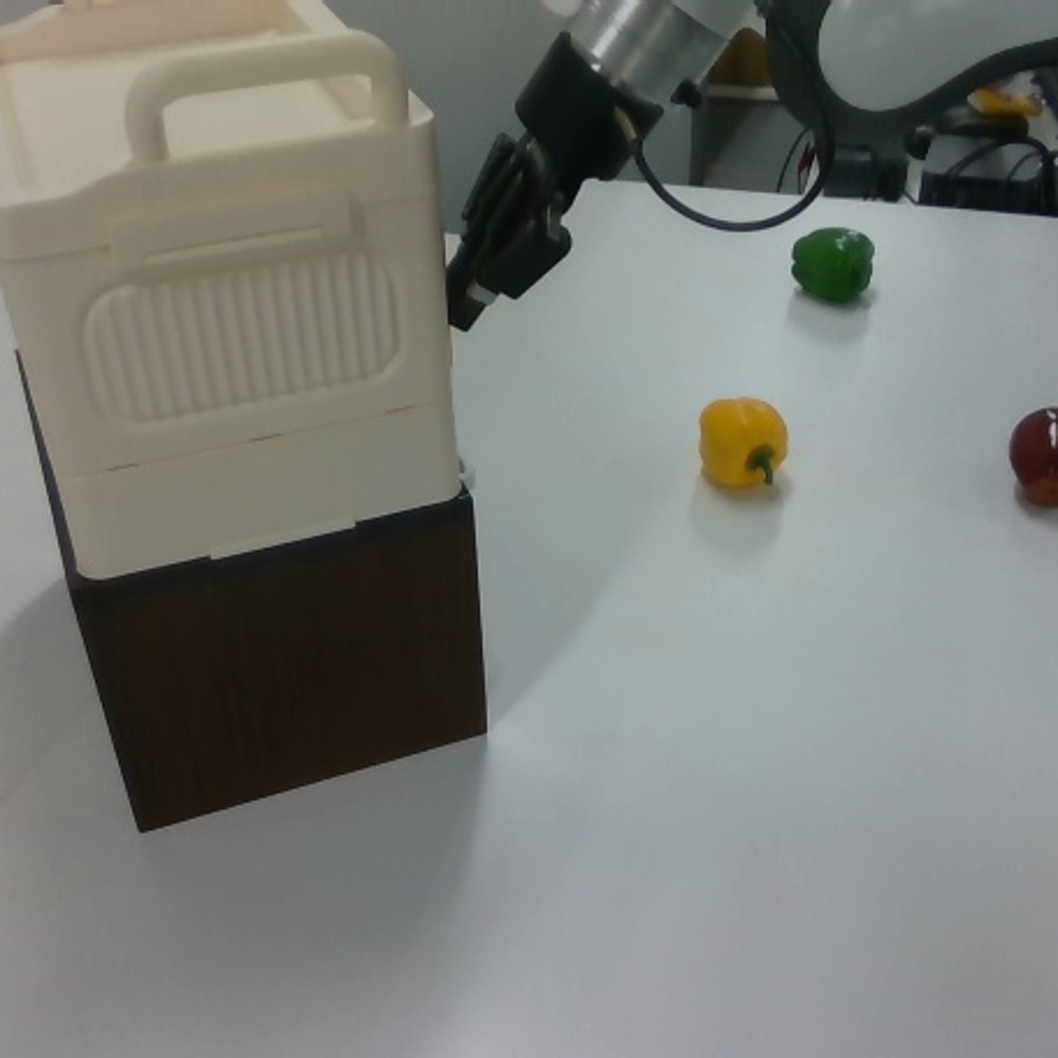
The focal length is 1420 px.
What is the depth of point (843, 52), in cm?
68.1
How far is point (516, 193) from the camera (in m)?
0.839
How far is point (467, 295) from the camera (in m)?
0.871
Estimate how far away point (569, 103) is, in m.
0.800
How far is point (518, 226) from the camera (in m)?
0.849
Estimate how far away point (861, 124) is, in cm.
70.7
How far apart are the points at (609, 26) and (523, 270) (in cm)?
14.3
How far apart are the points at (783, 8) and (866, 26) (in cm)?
4.6
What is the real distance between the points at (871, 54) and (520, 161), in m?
0.244
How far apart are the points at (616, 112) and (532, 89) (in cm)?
5.1
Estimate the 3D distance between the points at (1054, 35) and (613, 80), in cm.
23.3
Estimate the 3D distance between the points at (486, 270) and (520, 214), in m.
0.039
